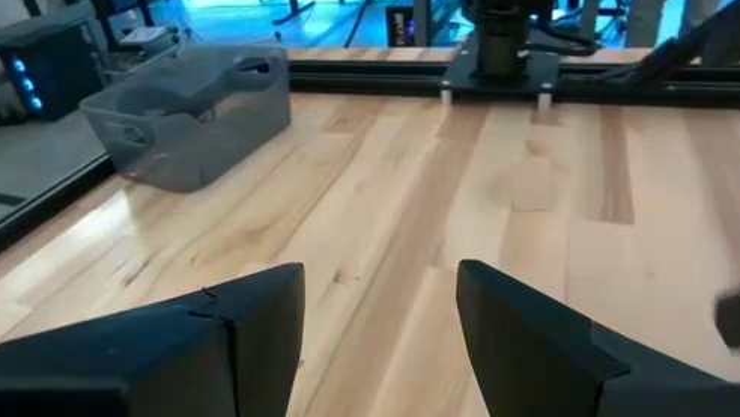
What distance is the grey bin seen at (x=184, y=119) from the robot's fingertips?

367 mm.

